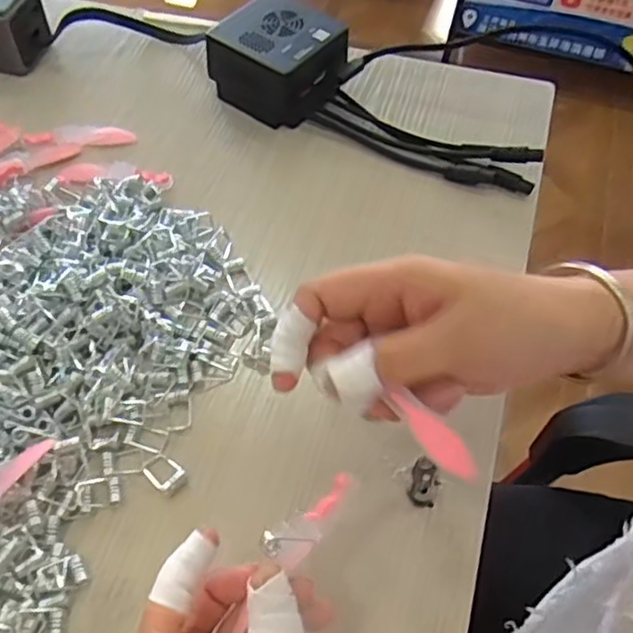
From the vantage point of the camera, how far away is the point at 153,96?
51.5 cm

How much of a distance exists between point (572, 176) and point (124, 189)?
128.7cm

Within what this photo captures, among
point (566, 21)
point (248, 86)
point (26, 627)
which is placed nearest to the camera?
point (26, 627)

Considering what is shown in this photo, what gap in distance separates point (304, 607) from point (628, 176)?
1.463m

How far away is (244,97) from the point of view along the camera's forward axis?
1.586ft

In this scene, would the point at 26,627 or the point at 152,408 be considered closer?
the point at 26,627

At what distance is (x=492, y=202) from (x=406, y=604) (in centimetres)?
27.2

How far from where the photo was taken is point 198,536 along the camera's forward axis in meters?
0.250

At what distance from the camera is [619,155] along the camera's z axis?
1.492m

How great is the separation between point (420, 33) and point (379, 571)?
1.807 meters

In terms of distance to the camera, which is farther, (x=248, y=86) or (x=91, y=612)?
(x=248, y=86)

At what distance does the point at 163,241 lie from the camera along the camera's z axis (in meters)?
0.400

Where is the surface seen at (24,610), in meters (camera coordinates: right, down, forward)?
(-0.133, 0.134, 0.280)

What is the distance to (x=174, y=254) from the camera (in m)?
0.396

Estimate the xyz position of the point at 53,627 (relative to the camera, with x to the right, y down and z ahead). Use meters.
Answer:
(-0.121, 0.142, 0.282)

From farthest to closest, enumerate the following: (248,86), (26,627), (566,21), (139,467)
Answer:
(566,21) > (248,86) > (139,467) > (26,627)

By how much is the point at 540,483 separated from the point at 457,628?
300mm

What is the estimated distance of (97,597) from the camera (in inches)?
11.60

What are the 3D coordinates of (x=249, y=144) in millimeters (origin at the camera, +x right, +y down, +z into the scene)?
(-52, -126, 493)

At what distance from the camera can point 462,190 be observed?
0.460 metres

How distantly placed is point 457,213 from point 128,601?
0.330 meters

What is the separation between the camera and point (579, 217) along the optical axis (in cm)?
150.8
